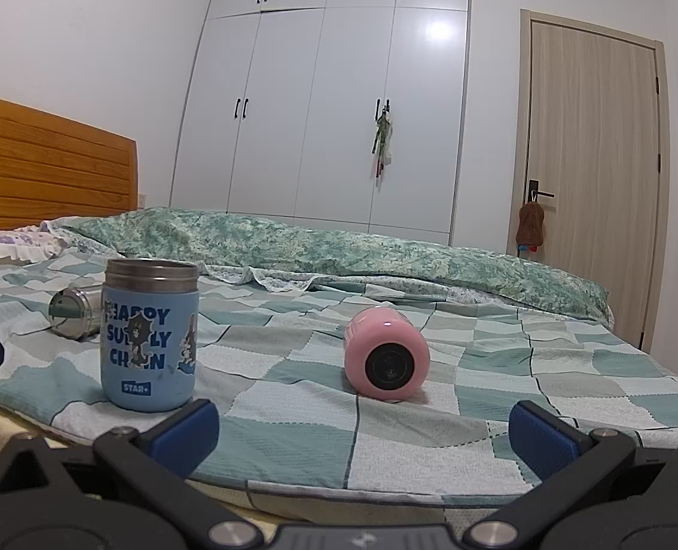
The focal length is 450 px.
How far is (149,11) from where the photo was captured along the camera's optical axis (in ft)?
6.800

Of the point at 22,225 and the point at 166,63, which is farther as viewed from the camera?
the point at 166,63

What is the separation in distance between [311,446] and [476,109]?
232.4cm

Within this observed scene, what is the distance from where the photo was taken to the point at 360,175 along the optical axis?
2.385 m

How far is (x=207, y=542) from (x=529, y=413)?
0.093 metres

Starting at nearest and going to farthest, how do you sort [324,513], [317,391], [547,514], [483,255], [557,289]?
[547,514], [324,513], [317,391], [557,289], [483,255]

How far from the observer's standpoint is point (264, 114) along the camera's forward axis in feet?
8.242

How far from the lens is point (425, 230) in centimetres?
231.1

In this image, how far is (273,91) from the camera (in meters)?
2.493

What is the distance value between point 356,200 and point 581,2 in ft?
6.172

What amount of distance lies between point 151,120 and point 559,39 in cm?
242.7

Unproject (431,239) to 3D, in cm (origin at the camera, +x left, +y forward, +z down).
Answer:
(-48.7, 230.4, -19.1)

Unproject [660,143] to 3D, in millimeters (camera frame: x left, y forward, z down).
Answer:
(-1802, 1961, -785)

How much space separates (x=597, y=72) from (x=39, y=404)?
2.750m

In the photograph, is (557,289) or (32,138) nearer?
(557,289)

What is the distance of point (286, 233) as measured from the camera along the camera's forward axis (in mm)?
1384

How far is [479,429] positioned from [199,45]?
3038 millimetres

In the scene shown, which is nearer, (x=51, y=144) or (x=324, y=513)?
(x=324, y=513)

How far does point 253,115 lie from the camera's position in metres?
2.529

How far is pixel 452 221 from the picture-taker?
2278mm

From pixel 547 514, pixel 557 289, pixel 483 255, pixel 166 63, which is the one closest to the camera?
pixel 547 514

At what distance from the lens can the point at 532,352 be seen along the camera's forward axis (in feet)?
1.950

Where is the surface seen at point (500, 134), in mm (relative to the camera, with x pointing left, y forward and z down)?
(-856, 2196, -768)
